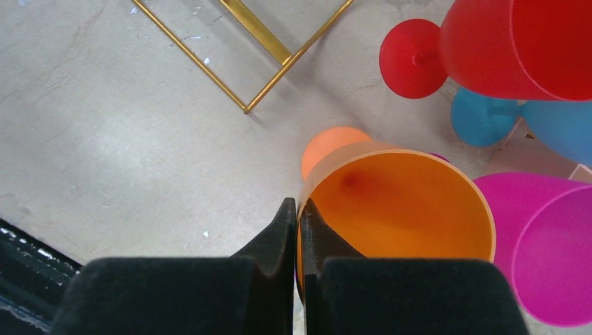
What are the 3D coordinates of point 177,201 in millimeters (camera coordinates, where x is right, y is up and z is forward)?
(-120, -28, 292)

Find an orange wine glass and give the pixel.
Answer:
(398, 210)

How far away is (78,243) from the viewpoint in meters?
0.288

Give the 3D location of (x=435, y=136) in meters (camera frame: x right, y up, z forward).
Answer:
(0.139, 0.037, 0.313)

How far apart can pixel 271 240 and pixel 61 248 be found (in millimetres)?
300

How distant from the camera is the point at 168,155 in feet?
0.929

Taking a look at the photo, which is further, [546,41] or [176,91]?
[176,91]

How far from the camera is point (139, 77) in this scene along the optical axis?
267 millimetres

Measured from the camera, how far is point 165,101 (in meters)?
0.274

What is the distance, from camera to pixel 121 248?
29.4 cm

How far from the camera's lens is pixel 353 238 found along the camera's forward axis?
172 mm

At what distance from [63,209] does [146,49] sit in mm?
168

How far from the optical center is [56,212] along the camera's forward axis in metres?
0.280

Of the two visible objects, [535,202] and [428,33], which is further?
[428,33]

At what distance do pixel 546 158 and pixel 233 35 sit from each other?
302 mm

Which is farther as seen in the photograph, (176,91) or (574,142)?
(176,91)

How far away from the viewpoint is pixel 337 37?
0.282 metres

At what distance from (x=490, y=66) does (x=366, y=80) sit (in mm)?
146
